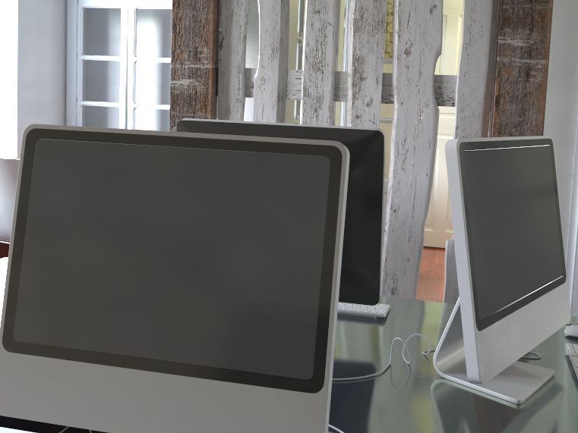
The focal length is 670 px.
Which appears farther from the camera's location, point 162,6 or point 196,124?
point 162,6

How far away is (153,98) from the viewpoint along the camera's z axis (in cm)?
663

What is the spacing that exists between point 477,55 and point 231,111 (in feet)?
3.26

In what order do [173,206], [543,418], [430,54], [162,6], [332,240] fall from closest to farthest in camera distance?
[332,240] < [173,206] < [543,418] < [430,54] < [162,6]

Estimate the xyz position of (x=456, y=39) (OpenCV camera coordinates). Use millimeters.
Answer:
(1468, -1547, 5724)

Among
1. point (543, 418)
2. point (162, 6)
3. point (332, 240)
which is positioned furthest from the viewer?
point (162, 6)

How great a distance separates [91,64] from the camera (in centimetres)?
675

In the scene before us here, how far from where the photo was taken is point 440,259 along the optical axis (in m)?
5.63

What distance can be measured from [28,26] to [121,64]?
2.75 feet

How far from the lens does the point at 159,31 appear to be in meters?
6.51

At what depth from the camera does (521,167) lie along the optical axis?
51.8 inches

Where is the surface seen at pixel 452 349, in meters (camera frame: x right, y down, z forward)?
(0.34, 0.28, 1.40)

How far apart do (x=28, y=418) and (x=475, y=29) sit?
2.03 m

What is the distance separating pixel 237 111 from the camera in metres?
2.72

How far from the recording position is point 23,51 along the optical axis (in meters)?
5.85

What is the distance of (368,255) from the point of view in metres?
1.53

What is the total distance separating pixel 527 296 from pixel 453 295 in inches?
51.8

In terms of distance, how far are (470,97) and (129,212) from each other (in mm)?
1815

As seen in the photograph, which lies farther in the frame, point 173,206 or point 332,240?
point 173,206

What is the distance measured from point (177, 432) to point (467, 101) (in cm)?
189

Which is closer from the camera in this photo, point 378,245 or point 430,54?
point 378,245

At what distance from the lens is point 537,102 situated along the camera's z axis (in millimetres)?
2366

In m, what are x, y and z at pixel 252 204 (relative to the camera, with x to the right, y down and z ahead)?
(-0.05, -0.02, 0.91)
